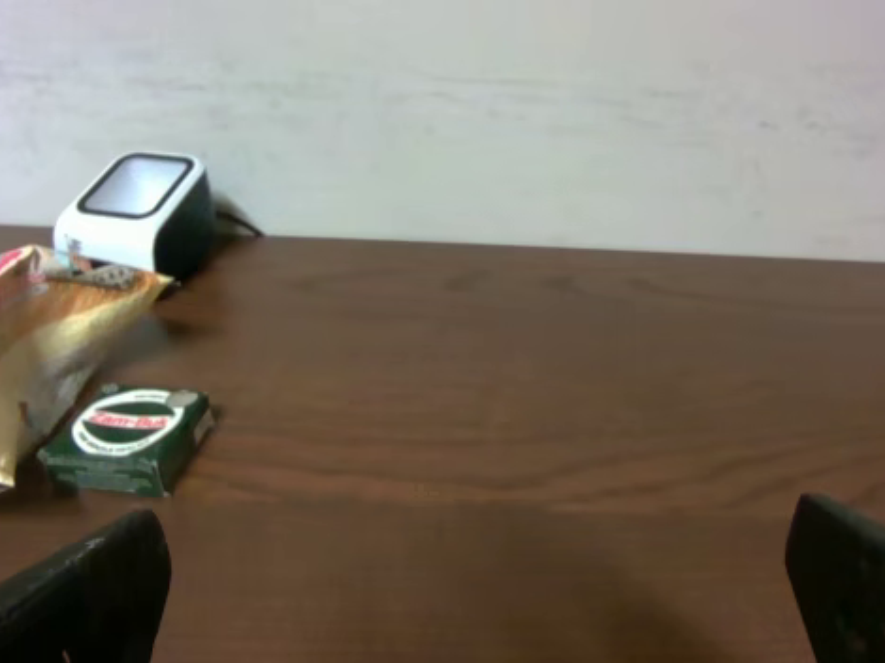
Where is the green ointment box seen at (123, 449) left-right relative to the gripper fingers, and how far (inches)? left: 7.0 in
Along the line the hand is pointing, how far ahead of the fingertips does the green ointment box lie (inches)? 7.4 in
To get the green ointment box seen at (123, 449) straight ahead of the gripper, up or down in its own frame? down
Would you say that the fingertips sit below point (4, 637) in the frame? no
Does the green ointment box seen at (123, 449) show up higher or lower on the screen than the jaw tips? higher
